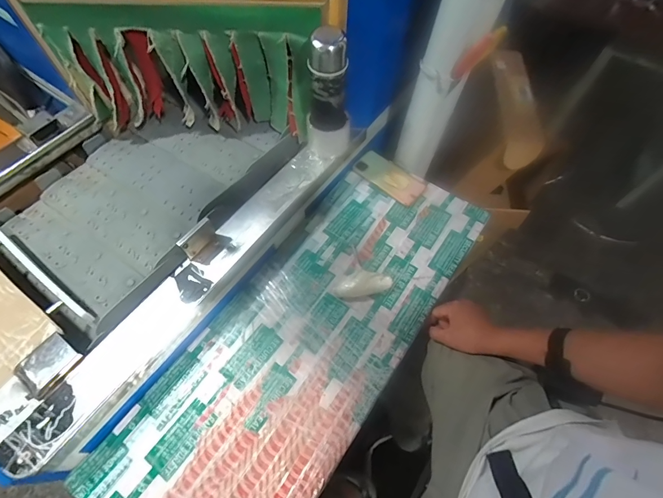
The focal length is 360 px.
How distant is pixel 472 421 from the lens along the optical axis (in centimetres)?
57.9

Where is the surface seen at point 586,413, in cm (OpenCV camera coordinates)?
(39.3, 25.4, 55.2)

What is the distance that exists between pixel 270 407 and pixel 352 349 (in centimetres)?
16.7

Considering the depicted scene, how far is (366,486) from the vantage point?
1.000 meters

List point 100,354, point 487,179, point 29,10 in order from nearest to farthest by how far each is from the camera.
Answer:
point 100,354
point 29,10
point 487,179

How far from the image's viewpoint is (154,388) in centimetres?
60.0

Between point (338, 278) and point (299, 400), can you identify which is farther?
point (338, 278)

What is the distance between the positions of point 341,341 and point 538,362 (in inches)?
12.55

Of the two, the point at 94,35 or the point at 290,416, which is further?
the point at 94,35

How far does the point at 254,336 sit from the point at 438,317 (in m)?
0.347

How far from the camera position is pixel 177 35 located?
2.086 feet

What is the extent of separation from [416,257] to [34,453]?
0.682 meters

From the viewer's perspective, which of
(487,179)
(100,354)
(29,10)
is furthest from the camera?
(487,179)

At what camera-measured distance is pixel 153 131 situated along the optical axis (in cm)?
87.9

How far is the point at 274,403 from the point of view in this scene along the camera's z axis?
0.595 metres

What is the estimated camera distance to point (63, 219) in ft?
2.427

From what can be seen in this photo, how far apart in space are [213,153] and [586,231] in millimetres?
1765

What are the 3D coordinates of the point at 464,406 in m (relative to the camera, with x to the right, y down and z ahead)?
(0.225, 0.265, 0.603)

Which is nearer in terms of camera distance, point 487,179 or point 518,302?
point 487,179

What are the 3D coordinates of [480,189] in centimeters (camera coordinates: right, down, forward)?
(46.2, -18.3, 110.9)

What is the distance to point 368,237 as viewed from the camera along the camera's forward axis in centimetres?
75.9

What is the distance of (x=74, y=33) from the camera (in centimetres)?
65.0

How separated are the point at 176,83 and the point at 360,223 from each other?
46.7cm
